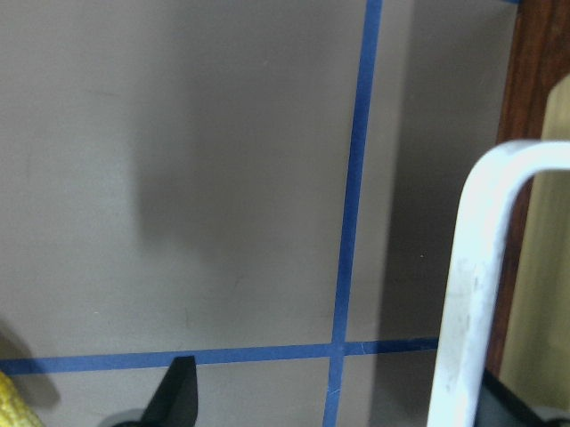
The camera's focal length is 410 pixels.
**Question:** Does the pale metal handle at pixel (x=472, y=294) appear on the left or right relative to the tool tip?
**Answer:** right

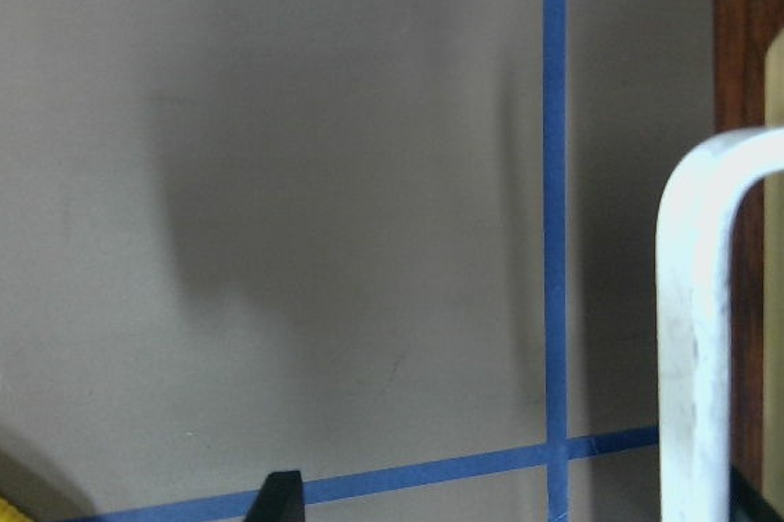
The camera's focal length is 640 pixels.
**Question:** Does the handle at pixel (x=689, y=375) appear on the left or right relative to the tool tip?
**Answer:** right

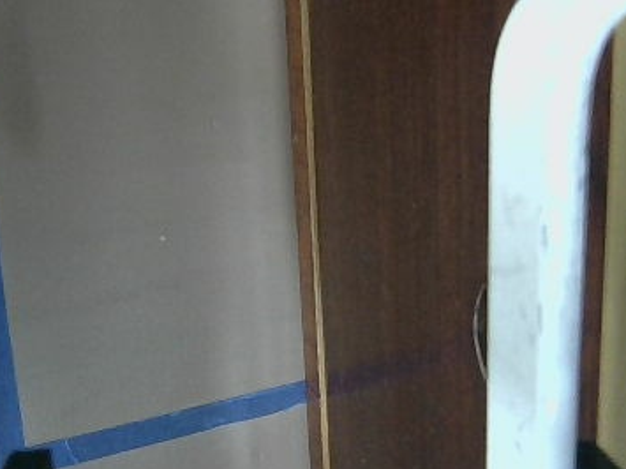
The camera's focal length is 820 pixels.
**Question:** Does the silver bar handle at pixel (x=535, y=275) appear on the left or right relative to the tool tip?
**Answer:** right

